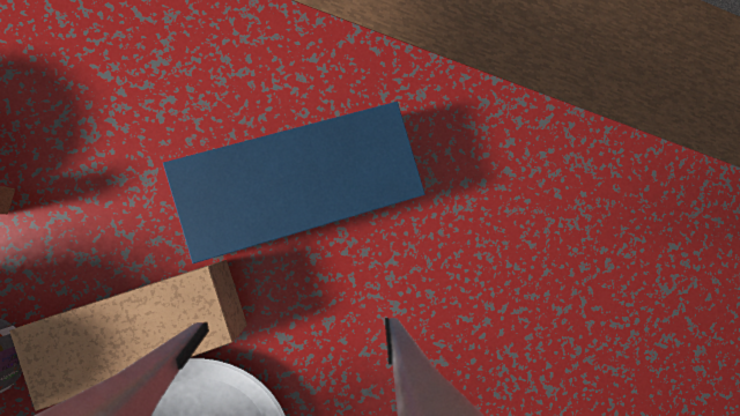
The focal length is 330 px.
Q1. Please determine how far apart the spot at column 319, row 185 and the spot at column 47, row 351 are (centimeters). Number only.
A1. 25.6

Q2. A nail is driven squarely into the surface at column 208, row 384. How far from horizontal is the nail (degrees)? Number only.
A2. 88

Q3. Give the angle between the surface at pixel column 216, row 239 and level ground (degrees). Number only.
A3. 0

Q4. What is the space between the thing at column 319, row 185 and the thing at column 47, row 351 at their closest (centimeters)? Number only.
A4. 0.6

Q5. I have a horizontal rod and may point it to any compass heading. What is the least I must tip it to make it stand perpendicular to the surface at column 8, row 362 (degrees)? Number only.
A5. 0

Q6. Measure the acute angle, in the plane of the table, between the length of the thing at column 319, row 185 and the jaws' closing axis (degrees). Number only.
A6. 15

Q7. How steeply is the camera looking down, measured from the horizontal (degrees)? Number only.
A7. 84

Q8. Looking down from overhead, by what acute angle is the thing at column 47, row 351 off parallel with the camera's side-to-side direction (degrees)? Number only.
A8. 18

